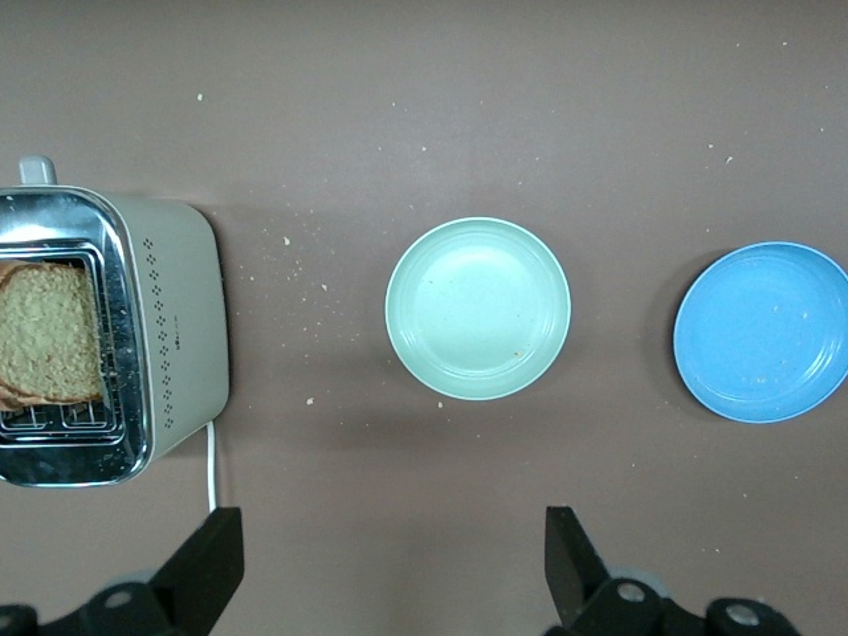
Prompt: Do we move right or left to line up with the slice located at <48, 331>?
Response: left

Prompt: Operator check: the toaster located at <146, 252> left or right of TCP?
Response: left

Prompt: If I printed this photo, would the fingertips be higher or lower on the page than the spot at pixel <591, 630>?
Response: higher

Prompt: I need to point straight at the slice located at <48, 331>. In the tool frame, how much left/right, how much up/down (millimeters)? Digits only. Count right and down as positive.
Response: -273, -37

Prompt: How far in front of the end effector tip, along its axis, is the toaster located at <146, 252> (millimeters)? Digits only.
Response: 267

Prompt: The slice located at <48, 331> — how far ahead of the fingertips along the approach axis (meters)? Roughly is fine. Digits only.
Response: 0.22

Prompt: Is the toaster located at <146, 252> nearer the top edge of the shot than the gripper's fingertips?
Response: yes

